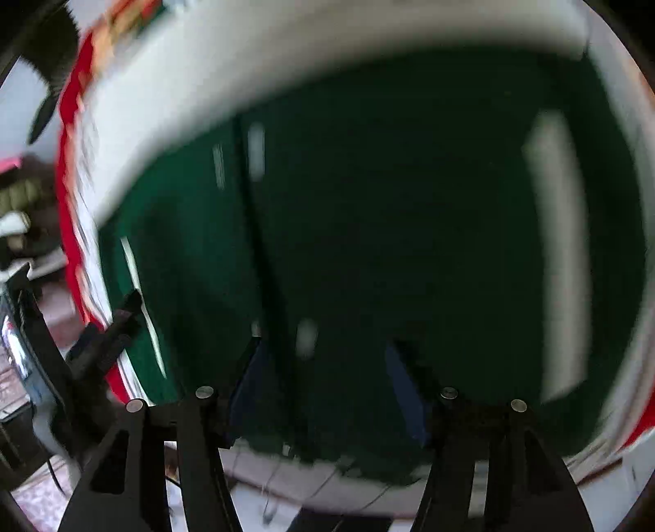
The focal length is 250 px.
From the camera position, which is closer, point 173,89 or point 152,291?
point 173,89

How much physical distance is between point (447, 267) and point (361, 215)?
4.5 centimetres

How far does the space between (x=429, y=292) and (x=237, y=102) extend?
0.147 m

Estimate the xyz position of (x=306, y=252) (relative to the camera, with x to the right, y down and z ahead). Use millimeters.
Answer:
(-10, -12, 124)

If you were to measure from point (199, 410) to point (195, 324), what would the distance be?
0.128 m

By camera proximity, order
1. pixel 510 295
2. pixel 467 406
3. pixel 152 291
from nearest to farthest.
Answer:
pixel 467 406
pixel 510 295
pixel 152 291

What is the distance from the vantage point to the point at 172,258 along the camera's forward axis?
16.8 centimetres

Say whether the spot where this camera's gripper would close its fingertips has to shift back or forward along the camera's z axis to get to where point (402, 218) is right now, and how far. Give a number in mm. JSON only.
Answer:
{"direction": "back", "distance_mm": 26}

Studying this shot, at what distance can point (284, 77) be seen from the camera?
0.323ft

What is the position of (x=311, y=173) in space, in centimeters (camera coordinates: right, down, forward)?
(-0.7, -4.9, 11.2)

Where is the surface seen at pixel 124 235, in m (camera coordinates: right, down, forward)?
(-0.211, -0.043, 0.198)

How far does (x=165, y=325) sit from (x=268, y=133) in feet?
0.616

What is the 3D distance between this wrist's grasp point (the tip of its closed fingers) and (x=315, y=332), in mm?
11

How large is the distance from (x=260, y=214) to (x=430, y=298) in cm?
9.5

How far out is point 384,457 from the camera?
142 mm

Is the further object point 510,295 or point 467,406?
point 510,295

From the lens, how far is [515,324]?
0.095 meters

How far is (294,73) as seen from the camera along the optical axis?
3.79 inches

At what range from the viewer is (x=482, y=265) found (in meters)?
0.095

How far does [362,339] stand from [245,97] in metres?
0.150

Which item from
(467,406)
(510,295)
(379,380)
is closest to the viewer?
(467,406)

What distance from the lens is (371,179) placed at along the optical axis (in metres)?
0.104

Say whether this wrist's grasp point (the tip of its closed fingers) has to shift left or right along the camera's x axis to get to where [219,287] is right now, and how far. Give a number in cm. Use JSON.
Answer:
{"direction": "left", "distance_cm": 7.1}

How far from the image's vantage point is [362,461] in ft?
0.493

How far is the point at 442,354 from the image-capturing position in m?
0.112

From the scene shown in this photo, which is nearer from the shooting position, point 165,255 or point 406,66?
point 406,66

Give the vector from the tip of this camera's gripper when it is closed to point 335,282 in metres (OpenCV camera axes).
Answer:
(0.003, -0.034, -0.006)
